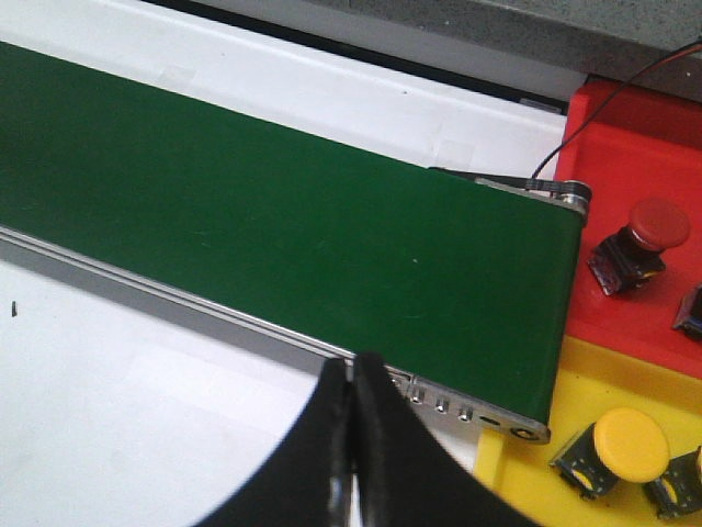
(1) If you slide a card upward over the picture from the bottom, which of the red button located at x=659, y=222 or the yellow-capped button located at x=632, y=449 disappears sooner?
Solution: the yellow-capped button
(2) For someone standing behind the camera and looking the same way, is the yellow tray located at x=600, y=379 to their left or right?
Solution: right
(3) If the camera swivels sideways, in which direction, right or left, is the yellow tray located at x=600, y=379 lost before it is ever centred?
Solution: left
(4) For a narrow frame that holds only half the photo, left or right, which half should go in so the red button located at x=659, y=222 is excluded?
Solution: left
